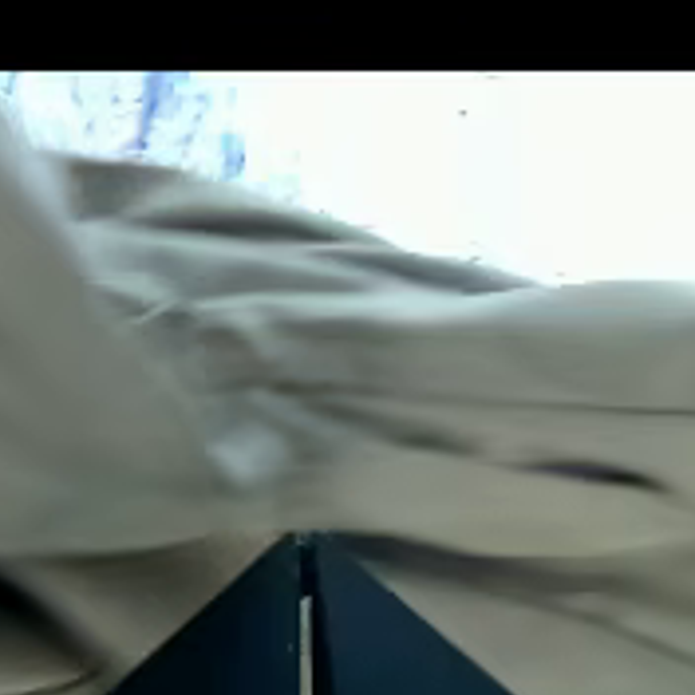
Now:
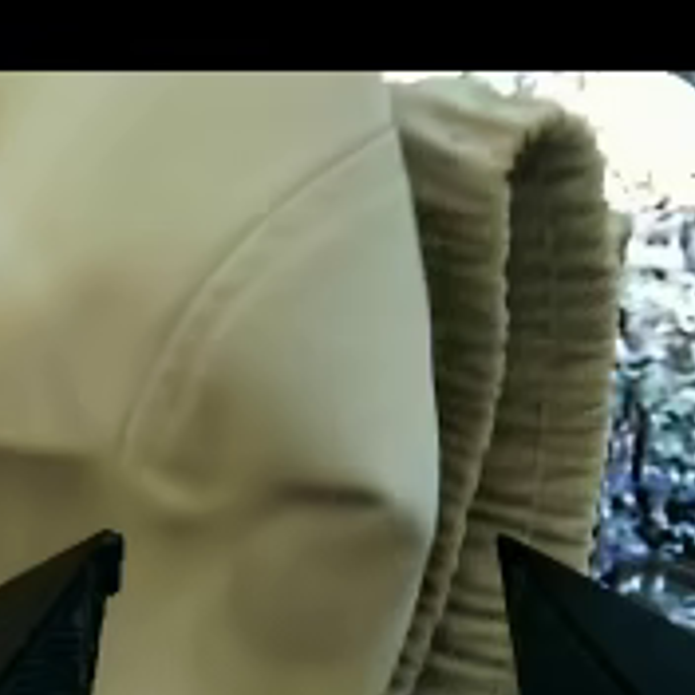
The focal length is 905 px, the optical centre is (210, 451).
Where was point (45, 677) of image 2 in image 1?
on the gripper
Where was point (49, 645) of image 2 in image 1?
on the gripper
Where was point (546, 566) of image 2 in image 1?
on the gripper
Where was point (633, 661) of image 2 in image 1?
on the gripper
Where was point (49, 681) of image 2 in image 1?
on the gripper
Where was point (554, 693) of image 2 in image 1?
on the gripper
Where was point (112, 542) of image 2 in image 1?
on the gripper
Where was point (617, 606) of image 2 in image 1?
on the gripper
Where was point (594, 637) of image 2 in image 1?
on the gripper
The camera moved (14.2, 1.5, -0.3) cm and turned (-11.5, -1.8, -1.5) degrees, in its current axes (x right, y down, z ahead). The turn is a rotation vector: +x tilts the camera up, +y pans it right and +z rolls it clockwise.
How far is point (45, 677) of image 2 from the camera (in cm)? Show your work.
Match in image 1: it moves with the camera, so can't triangulate
Estimated depth ≈ 13.2 cm
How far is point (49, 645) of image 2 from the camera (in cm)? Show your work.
Match in image 1: it moves with the camera, so can't triangulate
Estimated depth ≈ 13.2 cm
